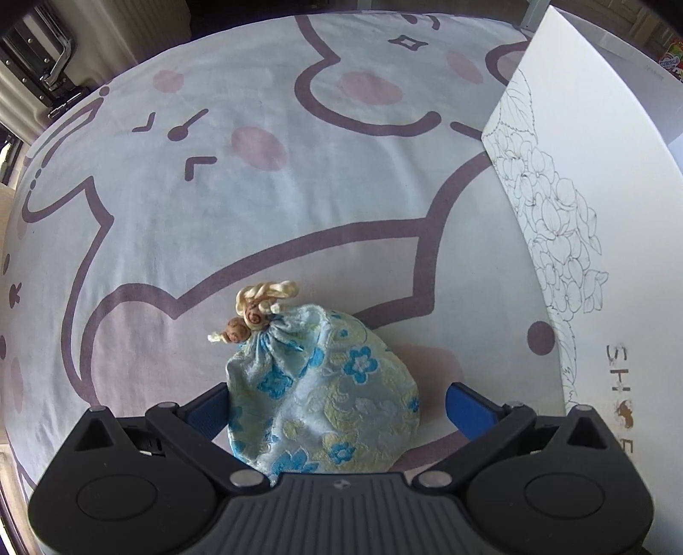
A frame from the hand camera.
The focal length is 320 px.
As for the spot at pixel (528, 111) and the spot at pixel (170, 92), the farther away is the spot at pixel (170, 92).
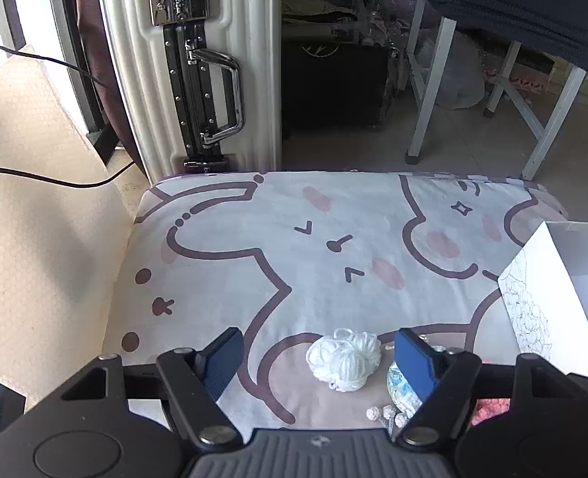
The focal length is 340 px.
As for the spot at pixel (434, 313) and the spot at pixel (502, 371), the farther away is the spot at pixel (434, 313).
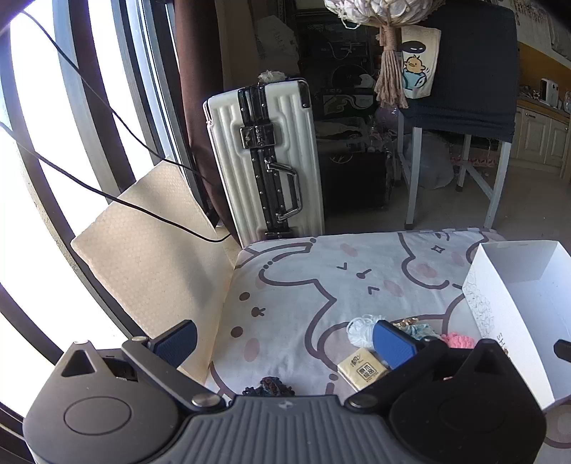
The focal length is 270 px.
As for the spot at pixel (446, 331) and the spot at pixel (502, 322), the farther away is the spot at pixel (446, 331).
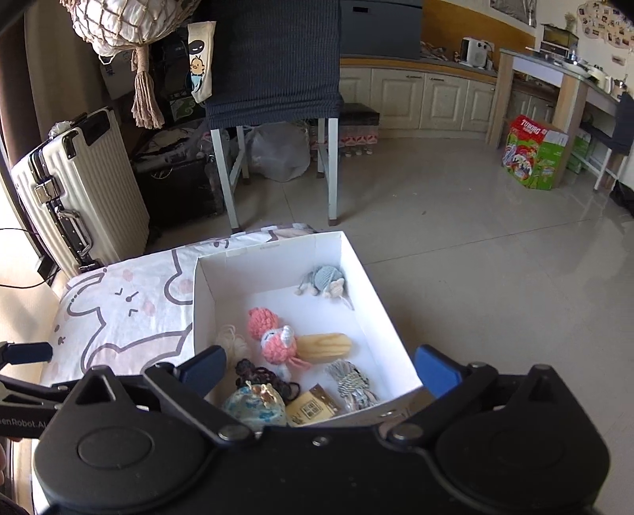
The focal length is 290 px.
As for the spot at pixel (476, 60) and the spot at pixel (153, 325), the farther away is the spot at pixel (476, 60).
